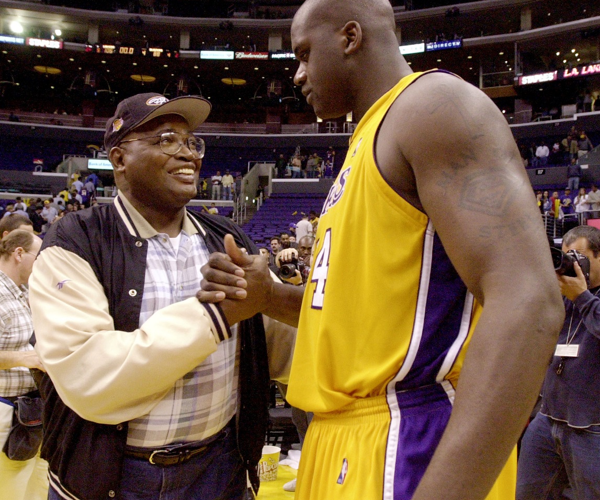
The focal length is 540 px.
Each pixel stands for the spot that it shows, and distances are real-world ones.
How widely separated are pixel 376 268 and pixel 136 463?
1.03 meters

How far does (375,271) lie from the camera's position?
1.07 m

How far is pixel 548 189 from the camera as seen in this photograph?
1803 centimetres

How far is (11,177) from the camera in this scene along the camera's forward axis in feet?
73.5

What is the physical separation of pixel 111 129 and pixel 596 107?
22.1 m

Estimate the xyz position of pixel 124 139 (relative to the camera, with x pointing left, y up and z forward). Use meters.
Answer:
(0.62, 0.39, 1.91)

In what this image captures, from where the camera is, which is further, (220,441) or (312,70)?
(220,441)

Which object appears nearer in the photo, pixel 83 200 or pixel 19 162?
pixel 83 200

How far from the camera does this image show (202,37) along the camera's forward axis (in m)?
25.7

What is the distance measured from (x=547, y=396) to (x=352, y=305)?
2687mm

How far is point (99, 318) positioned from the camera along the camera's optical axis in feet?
4.89

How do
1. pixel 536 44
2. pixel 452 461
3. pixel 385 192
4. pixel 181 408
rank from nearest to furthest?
pixel 452 461 → pixel 385 192 → pixel 181 408 → pixel 536 44

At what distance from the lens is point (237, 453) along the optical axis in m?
1.82

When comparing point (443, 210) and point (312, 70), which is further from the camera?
point (312, 70)

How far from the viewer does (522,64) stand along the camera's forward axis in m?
22.7

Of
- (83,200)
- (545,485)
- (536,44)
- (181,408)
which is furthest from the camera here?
(536,44)

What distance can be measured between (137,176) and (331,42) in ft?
3.02

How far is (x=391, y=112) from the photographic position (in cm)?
107

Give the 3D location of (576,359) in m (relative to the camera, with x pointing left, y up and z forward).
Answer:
(-1.64, -0.65, 3.20)

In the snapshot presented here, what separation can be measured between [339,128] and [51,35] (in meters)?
13.9

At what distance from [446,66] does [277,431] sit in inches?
852

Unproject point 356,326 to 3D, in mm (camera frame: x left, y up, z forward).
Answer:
(-116, -158, 1111)

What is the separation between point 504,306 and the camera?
84 cm
